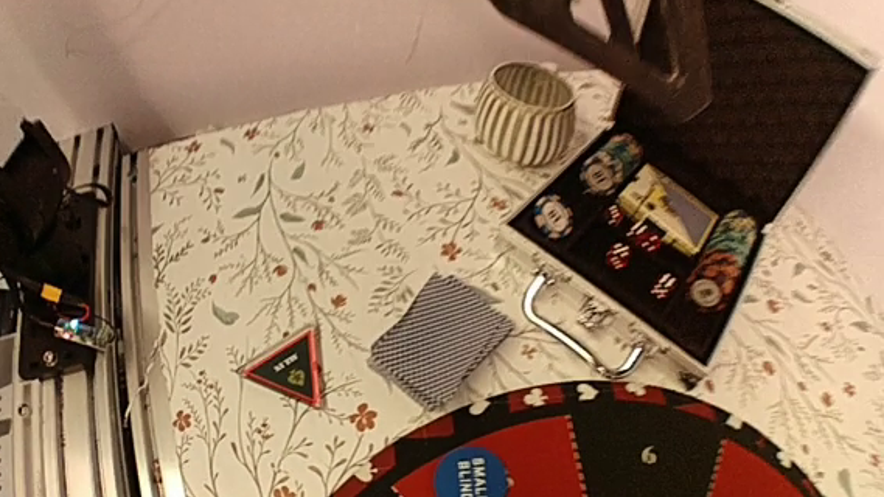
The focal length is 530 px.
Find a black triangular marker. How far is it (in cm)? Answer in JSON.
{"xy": [288, 370], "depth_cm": 36.8}
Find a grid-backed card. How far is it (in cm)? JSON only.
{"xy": [451, 328], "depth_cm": 37.2}
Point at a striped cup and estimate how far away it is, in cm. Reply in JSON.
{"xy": [527, 111], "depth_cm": 44.4}
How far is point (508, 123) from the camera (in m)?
0.459
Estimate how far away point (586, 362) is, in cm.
38.3
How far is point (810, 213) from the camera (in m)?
0.496
